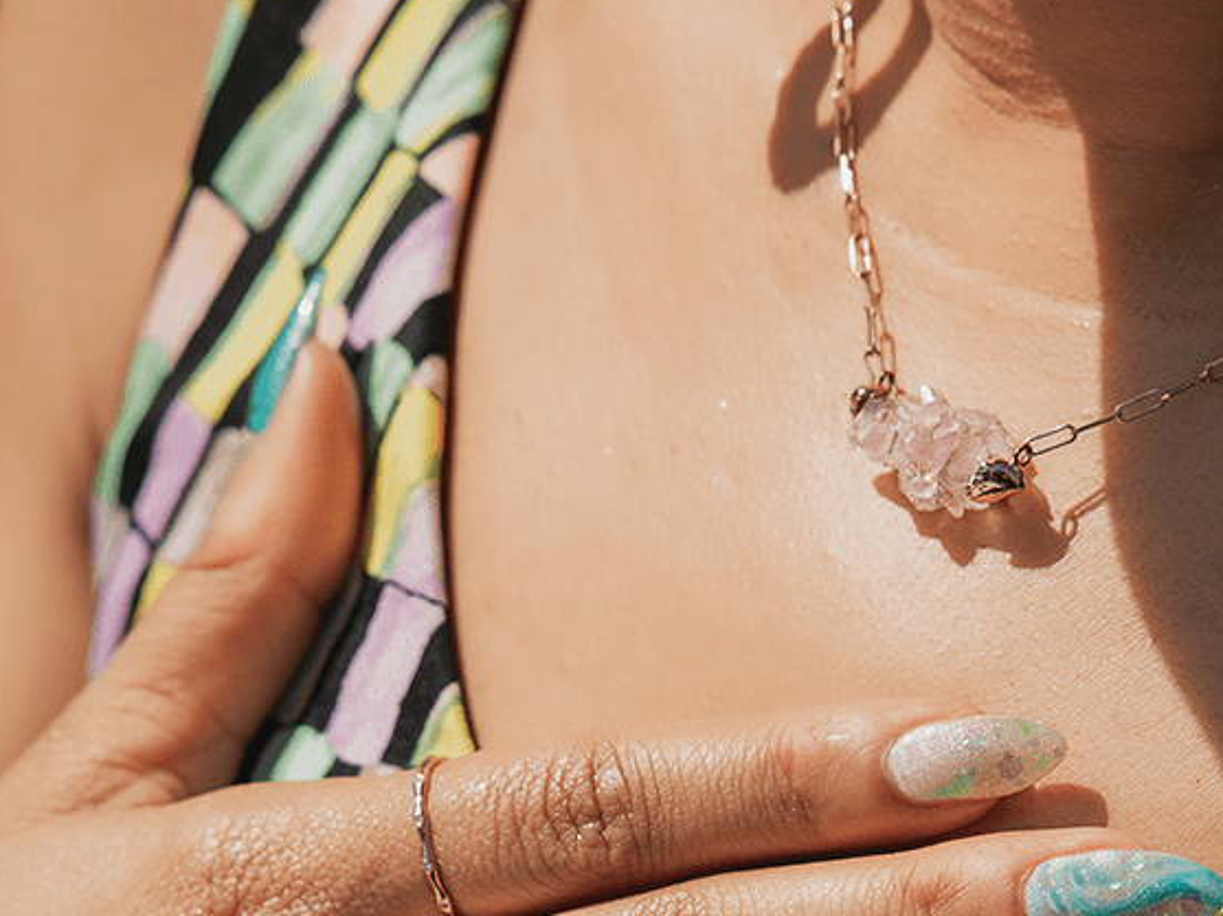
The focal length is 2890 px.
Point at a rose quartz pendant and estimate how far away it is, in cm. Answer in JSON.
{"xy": [938, 451], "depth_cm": 28.5}
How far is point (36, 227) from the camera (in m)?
0.367
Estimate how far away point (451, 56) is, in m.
0.326
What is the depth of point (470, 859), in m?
0.283
